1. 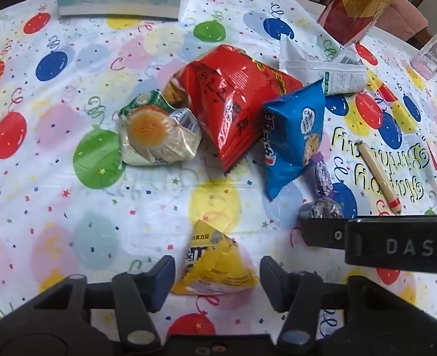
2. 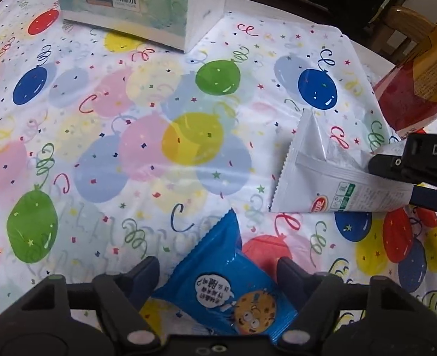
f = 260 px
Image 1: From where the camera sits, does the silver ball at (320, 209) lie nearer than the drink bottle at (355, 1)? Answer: Yep
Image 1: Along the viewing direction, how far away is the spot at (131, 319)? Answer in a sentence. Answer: The distance between the camera and the spot at (131, 319) comes out to 0.067 m.
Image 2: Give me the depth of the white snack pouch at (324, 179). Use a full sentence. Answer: From the lens, the white snack pouch at (324, 179) is about 0.167 m away.
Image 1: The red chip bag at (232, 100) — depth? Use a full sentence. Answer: Seen from the camera, the red chip bag at (232, 100) lies at a depth of 0.172 m.
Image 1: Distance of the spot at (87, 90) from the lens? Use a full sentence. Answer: From where the picture was taken, the spot at (87, 90) is about 0.215 m away.
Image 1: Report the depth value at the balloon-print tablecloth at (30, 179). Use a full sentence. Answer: The balloon-print tablecloth at (30, 179) has a depth from the camera of 0.175 m.
